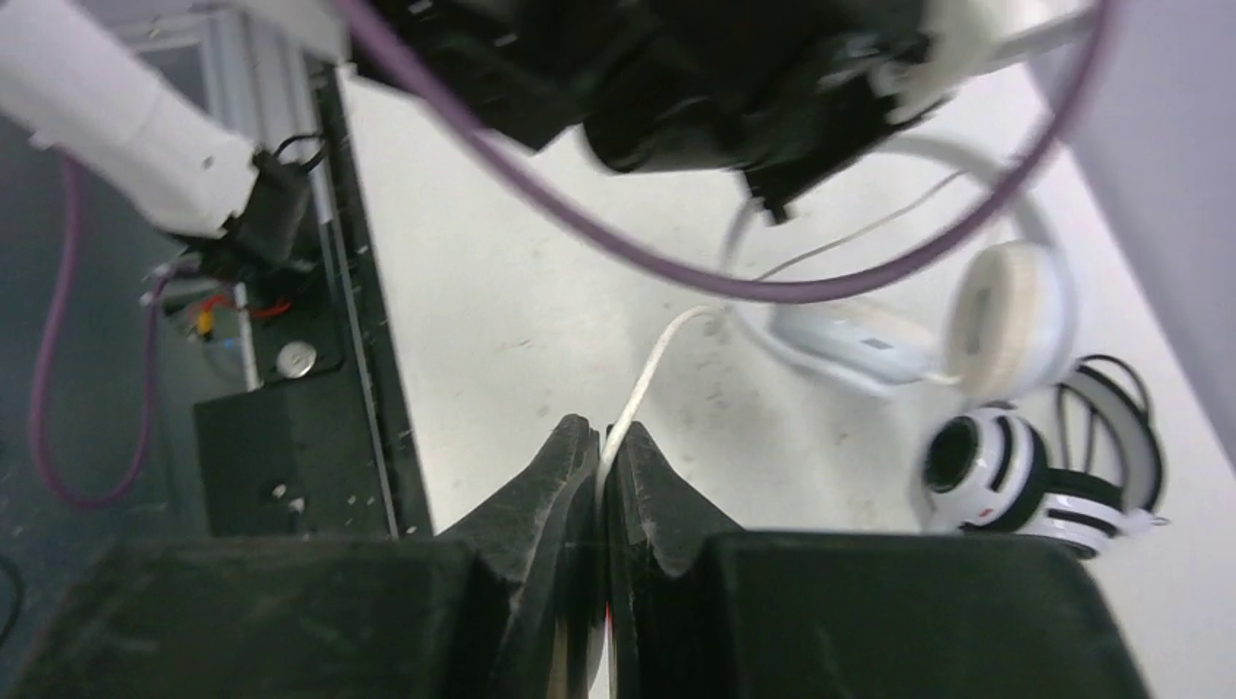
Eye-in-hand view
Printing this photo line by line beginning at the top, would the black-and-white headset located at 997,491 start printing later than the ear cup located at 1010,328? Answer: yes
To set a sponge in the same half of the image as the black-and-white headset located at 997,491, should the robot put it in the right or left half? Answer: right
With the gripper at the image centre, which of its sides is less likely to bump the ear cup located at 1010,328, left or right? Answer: left
